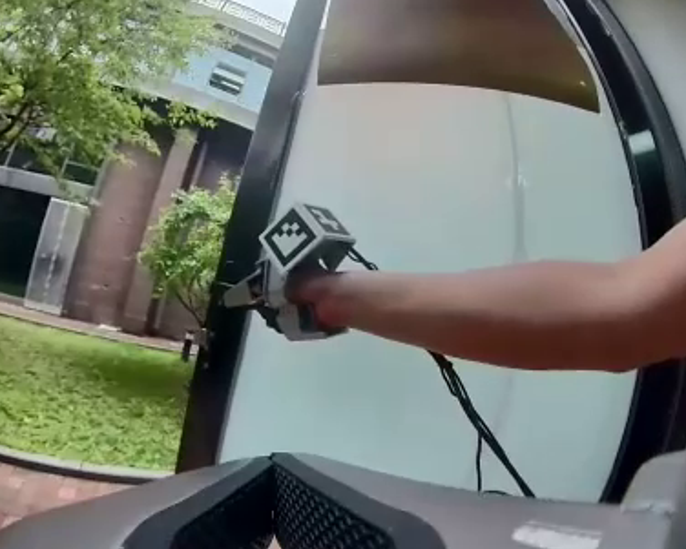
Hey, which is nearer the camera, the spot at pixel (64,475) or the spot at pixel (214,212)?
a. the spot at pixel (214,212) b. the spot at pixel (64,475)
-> b
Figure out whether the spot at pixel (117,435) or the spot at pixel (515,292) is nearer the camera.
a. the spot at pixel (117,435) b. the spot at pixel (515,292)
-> b
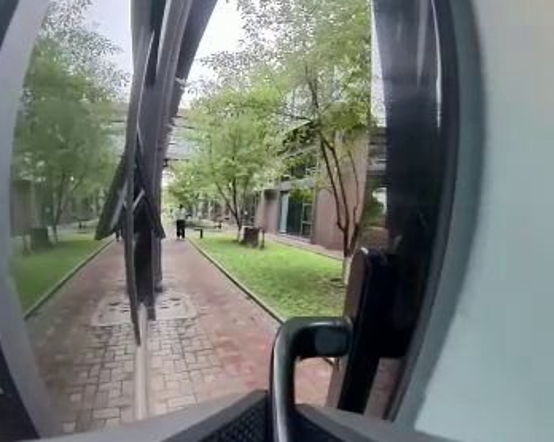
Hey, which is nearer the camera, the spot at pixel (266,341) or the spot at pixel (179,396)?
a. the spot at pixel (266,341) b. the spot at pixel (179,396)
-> b
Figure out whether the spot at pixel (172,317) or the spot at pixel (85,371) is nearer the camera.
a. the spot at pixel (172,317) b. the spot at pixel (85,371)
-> b
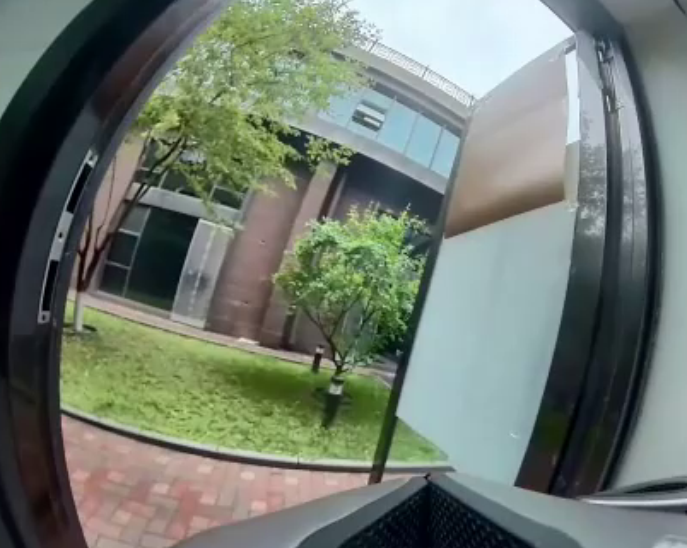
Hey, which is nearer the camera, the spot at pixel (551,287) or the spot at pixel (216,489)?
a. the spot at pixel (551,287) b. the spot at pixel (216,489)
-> a
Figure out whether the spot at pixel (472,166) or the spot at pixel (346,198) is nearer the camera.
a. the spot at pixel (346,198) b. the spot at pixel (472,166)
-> b
